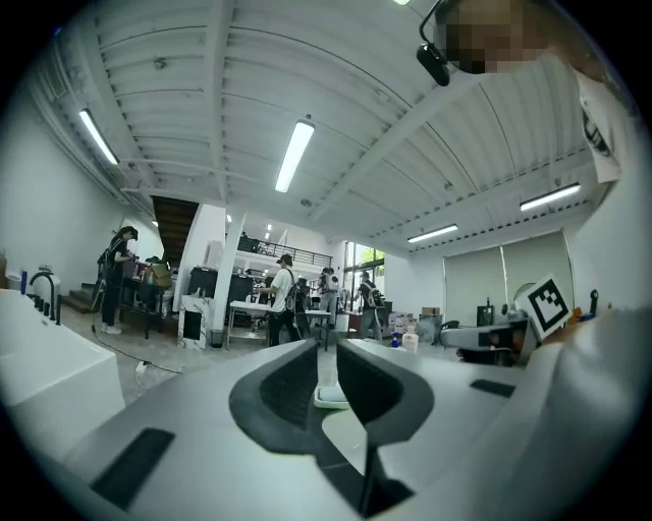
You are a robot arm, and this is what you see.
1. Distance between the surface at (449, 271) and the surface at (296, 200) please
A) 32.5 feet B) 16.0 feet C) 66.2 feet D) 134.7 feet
B
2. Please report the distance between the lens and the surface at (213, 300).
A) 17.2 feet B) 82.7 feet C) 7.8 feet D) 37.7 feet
C
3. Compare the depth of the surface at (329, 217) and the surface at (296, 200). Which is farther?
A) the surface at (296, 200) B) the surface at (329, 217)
B
